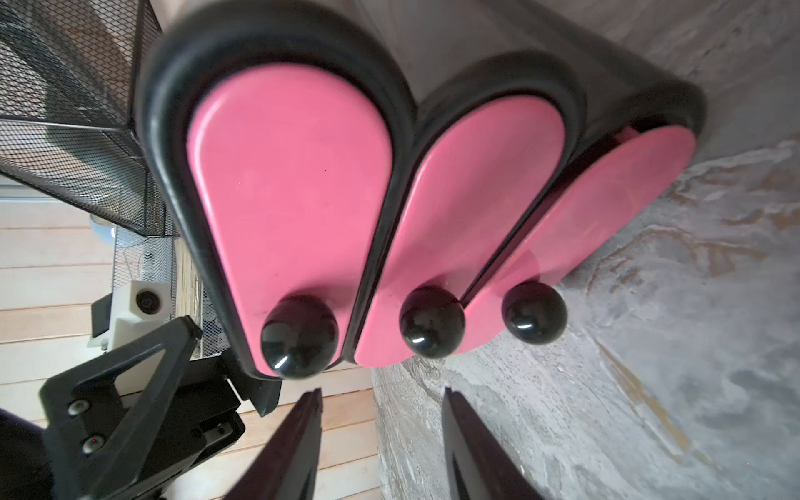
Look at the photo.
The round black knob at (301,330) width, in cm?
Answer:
2.9 centimeters
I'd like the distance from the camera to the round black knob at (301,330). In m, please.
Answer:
0.106 meters
